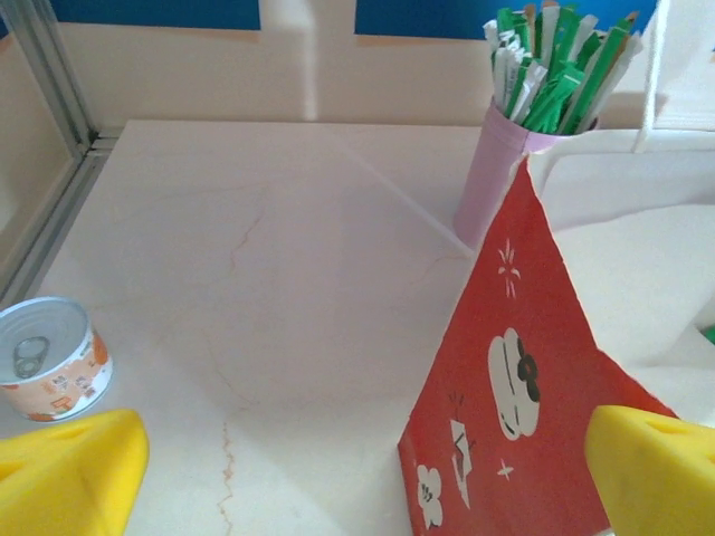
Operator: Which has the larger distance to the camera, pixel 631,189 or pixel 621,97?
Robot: Pixel 621,97
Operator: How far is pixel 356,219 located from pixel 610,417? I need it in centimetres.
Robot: 44.8 centimeters
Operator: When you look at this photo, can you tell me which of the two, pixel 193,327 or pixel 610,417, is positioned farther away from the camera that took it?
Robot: Pixel 193,327
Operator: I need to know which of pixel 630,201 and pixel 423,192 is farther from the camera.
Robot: Pixel 423,192
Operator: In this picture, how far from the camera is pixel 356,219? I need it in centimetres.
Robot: 52.2 centimeters
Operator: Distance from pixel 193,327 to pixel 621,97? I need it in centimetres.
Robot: 72.0 centimeters
